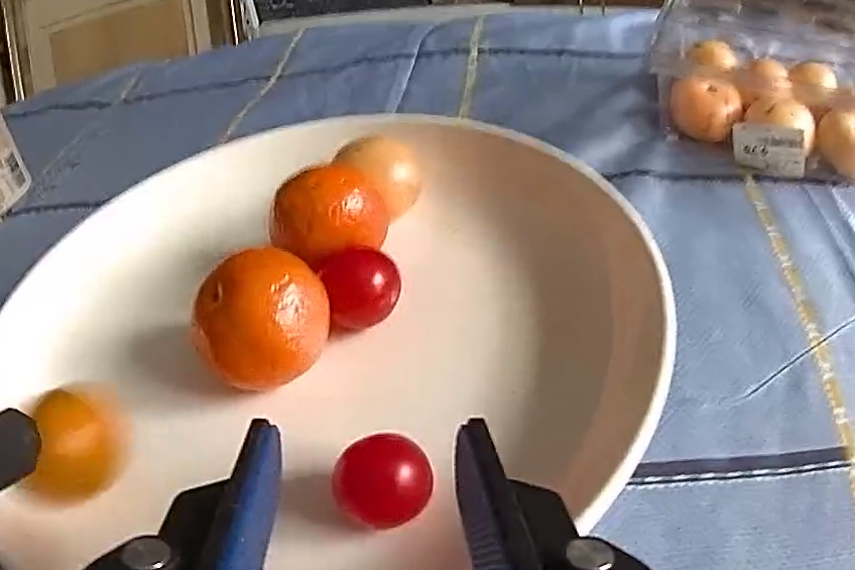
- Can you tell whether the red tomato at (x=383, y=474) is broader than 5 centimeters? (yes/no)
= No.
